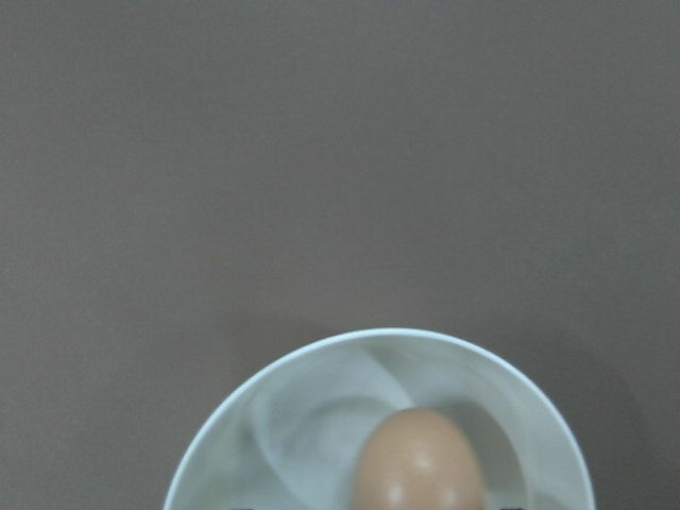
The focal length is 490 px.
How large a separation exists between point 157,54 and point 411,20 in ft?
0.301

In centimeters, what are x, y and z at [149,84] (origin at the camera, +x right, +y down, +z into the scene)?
(-6.6, -6.0, 17.0)

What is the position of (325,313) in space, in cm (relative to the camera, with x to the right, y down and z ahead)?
(-0.5, 2.0, 17.8)

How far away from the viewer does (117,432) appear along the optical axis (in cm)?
16.9

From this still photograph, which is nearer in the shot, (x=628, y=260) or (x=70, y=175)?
(x=70, y=175)

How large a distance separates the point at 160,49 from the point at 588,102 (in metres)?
0.160

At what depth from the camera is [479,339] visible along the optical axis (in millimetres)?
186

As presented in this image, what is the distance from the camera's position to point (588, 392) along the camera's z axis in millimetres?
191

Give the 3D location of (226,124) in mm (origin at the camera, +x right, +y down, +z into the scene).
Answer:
(-40, -47, 173)

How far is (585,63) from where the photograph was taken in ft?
0.628

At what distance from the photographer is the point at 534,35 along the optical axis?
7.42 inches

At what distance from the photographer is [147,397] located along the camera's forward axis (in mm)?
170

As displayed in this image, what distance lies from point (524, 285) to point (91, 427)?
163 millimetres

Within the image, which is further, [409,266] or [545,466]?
[409,266]

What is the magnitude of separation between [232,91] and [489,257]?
111mm

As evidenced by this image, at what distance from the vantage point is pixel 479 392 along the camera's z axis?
0.532 feet

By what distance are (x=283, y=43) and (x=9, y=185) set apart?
105 mm

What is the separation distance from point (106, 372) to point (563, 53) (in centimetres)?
20.4

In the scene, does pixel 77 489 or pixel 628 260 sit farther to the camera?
pixel 628 260

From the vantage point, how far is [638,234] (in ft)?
0.637

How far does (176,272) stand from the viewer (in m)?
0.171
